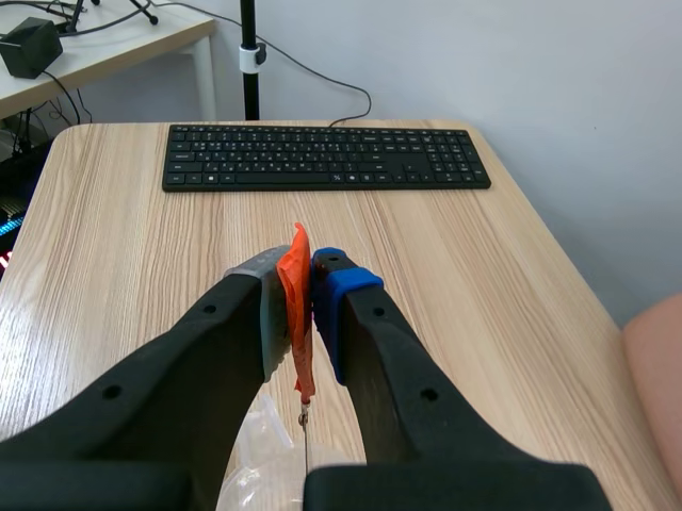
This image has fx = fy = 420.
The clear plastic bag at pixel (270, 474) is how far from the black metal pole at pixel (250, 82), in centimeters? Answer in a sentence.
I get 51.6 centimetres.
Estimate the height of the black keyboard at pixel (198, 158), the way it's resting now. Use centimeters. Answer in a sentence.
Its top is 1.7 centimetres up.
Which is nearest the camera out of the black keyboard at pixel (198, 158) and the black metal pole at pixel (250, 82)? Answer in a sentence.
The black keyboard is closest.
